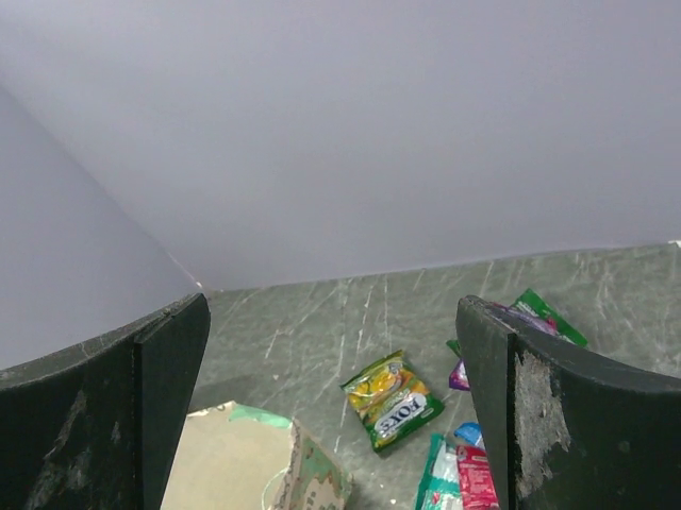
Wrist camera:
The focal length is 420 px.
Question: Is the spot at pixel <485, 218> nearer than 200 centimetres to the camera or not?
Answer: yes

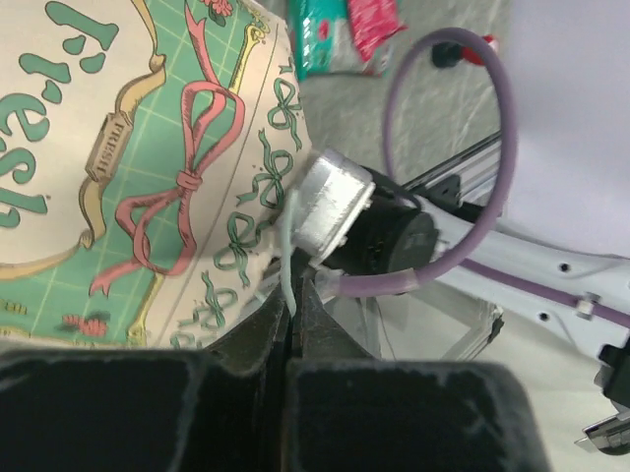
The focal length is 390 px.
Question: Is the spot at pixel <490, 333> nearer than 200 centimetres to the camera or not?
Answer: yes

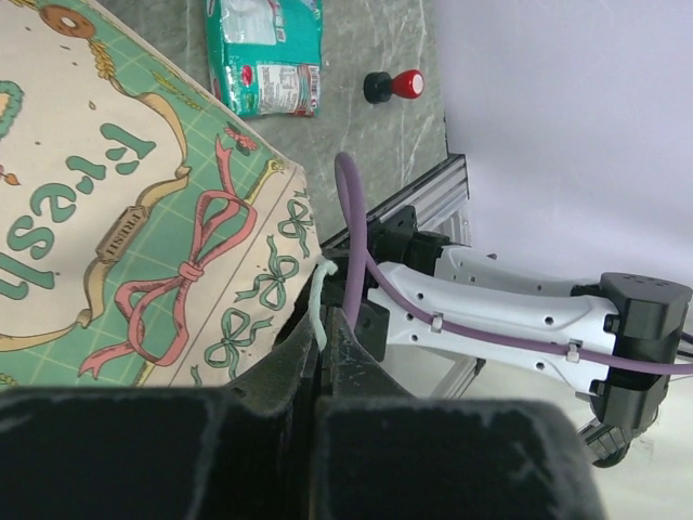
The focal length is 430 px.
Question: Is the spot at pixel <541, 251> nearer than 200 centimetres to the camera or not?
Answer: yes

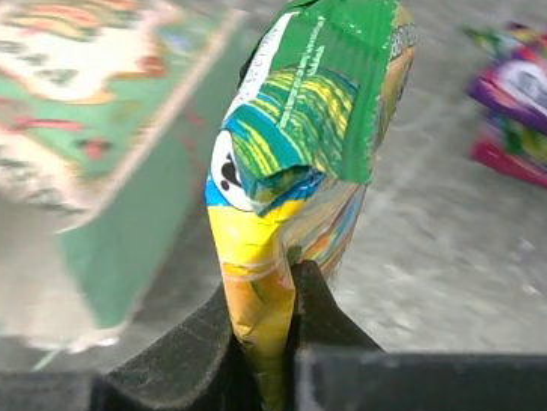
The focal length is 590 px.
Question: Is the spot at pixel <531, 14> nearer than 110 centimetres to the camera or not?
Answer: yes

